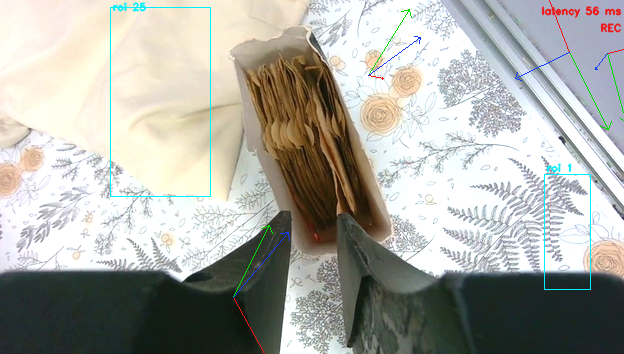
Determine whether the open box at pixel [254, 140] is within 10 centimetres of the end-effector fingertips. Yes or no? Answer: yes
